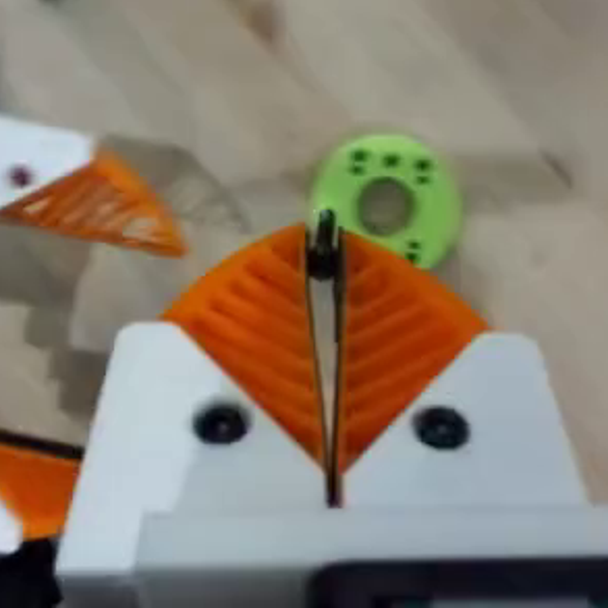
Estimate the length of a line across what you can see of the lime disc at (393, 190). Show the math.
Actual span: about 9.1 cm
Opposite edges: (326, 157), (459, 224)
Span in pixels = sqrt((459 - 326)^2 + (224 - 157)^2) = 149 px
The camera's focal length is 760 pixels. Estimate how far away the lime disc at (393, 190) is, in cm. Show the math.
Depth = focal length * actual span / span in pixels = 760 * 9.1 / 149 = 46.4 cm
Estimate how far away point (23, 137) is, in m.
0.296
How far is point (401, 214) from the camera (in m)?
0.474
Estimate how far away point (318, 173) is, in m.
0.475
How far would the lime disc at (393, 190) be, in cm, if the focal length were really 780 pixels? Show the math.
Depth = focal length * actual span / span in pixels = 780 * 9.1 / 149 = 47.6 cm
